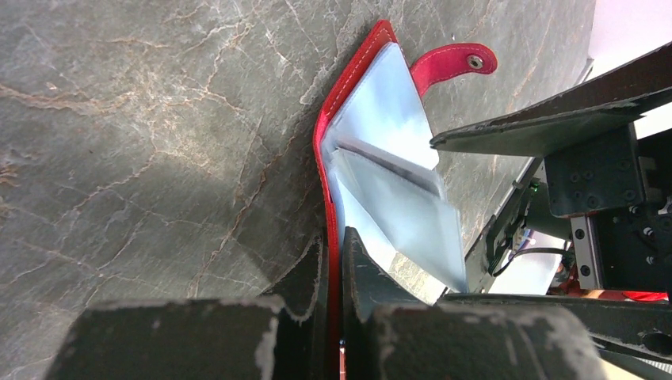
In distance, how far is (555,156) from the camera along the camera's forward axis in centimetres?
19.5

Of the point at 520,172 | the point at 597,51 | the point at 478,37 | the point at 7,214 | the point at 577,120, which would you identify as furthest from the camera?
the point at 597,51

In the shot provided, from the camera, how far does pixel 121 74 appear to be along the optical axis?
3.78 inches

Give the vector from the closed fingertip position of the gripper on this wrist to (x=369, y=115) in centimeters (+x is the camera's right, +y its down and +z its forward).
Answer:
(1.6, -5.7, 2.3)

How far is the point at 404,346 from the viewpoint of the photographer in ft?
0.101

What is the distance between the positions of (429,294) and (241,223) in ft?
0.718

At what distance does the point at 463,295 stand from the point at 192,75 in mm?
154

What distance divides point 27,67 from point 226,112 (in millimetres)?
53

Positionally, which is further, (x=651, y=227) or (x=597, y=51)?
(x=597, y=51)

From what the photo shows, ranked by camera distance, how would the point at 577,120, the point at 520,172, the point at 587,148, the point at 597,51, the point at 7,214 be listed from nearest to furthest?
the point at 7,214 < the point at 577,120 < the point at 587,148 < the point at 520,172 < the point at 597,51

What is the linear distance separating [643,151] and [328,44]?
0.525 ft

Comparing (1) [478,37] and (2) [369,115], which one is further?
(1) [478,37]

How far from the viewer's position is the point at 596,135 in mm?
170

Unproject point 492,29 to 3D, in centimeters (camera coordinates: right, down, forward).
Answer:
(11.4, -12.2, 25.8)

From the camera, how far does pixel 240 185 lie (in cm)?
13.4

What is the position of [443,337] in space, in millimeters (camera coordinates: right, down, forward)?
(9, 13, 31)

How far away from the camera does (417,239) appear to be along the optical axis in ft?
0.531

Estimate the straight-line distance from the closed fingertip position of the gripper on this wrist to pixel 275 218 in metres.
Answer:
0.028

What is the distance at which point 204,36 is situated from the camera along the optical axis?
109mm

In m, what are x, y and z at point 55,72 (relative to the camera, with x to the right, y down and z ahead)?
(-0.072, -0.030, 0.086)

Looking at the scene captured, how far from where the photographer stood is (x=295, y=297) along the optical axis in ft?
0.251

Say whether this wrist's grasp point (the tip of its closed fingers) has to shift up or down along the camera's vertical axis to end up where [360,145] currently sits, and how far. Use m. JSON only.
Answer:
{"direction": "up", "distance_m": 0.038}

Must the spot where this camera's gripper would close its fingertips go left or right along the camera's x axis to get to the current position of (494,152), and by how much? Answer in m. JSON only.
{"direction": "right", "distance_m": 0.089}

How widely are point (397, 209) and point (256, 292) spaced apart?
7.4 centimetres

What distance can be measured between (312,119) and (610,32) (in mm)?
584

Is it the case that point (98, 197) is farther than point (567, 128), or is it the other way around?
point (567, 128)

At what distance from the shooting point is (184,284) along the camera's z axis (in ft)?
0.420
